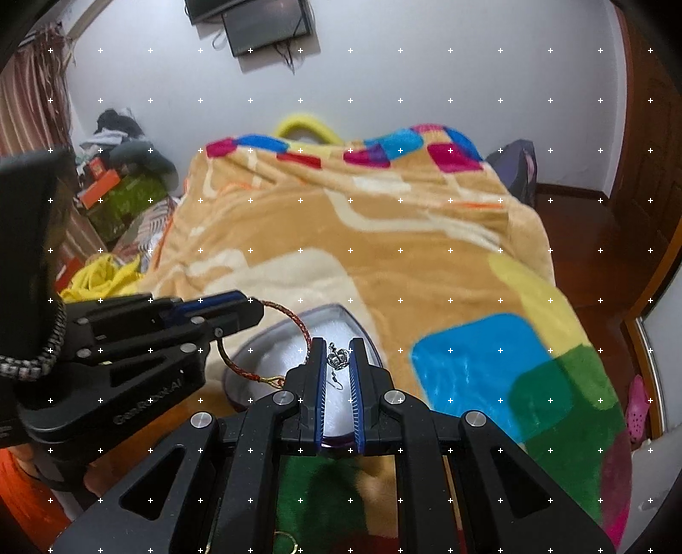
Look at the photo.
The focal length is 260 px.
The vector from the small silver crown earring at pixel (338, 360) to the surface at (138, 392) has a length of 113 mm.
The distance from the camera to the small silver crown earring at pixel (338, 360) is 154 mm.
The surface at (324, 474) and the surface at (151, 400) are 107 mm apart.
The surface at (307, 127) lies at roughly 1176 mm from the camera.
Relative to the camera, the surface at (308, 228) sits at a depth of 283 mm.
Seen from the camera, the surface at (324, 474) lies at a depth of 123 mm.
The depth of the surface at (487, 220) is 334 mm.
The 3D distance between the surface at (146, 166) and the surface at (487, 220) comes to 1807 mm.
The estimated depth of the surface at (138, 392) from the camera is 65 mm.
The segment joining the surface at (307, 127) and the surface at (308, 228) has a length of 1158 mm.
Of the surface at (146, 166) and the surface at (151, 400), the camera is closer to the surface at (151, 400).
